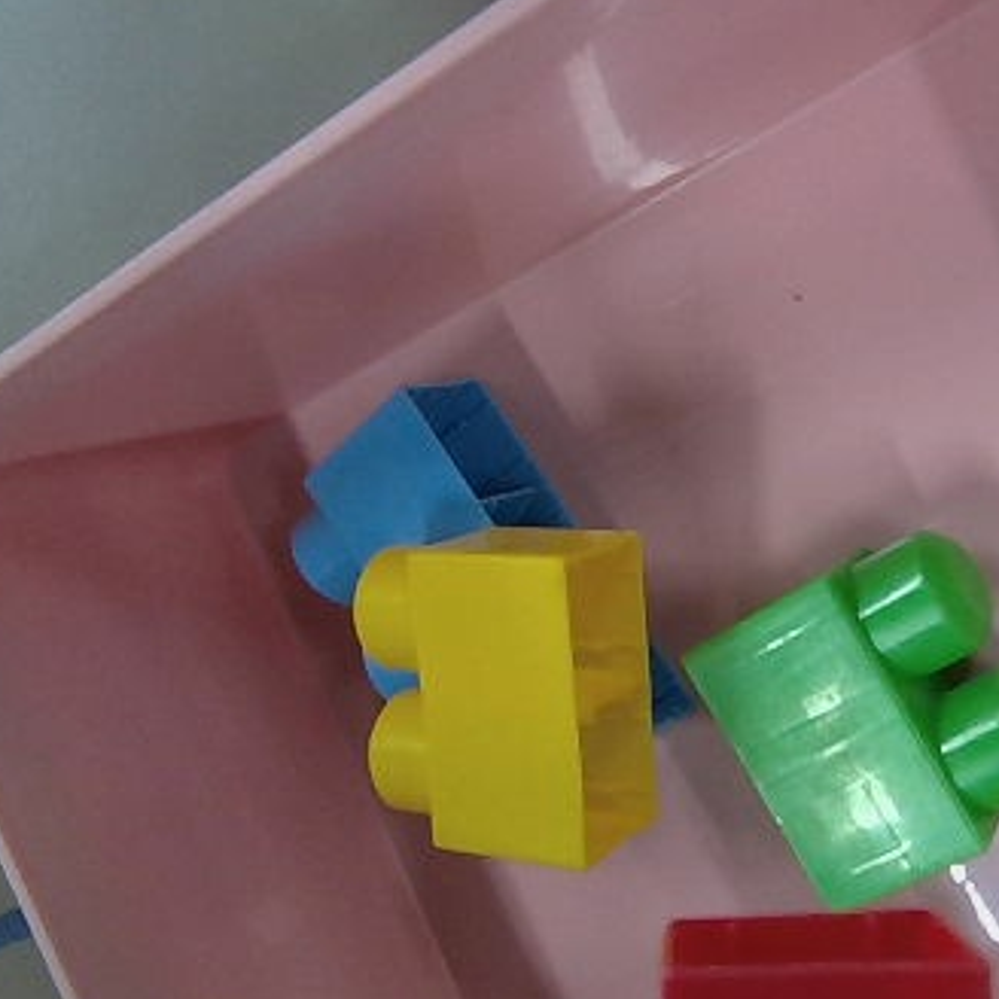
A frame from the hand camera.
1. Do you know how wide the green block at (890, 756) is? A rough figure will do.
Around 5 centimeters
